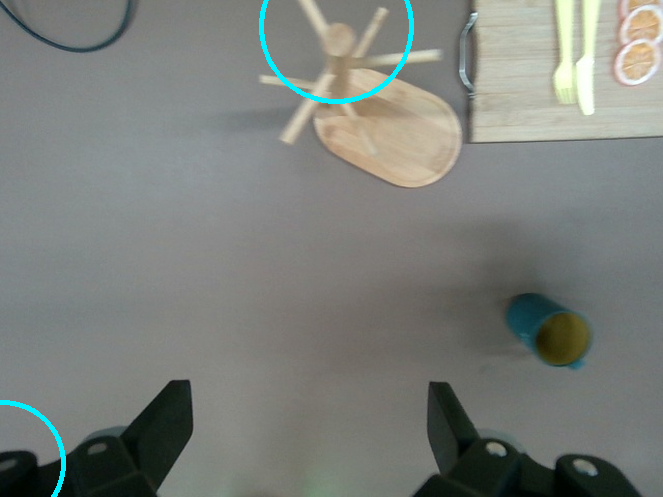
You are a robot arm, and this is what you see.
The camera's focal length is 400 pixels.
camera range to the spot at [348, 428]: 0.68m
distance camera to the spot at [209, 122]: 0.60m
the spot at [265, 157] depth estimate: 0.60m
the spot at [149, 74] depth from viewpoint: 0.59m
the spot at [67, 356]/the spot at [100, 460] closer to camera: the spot at [100, 460]
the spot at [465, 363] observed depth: 0.65m
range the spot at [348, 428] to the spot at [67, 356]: 0.49m
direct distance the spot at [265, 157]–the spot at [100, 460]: 0.54m
